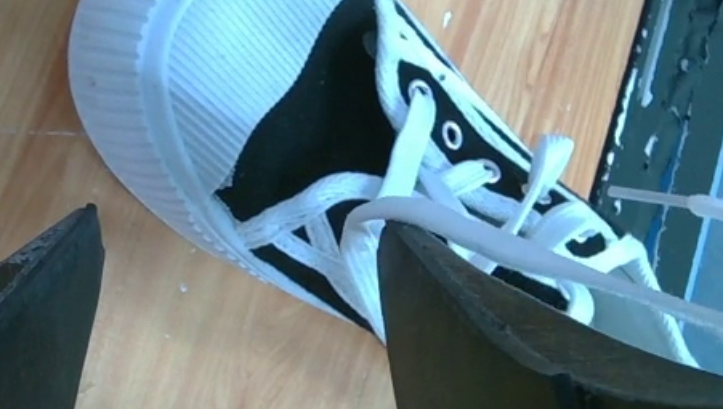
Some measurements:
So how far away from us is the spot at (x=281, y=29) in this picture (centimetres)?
17.0cm

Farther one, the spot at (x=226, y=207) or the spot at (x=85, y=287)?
the spot at (x=226, y=207)

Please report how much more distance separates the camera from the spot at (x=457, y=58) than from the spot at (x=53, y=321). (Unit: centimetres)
17.9cm

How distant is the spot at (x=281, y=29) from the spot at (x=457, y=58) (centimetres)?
12.7cm

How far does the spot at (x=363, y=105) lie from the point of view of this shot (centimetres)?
18.9cm

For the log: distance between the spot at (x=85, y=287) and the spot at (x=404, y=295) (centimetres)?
5.9cm

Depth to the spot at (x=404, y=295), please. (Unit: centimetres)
12.7cm

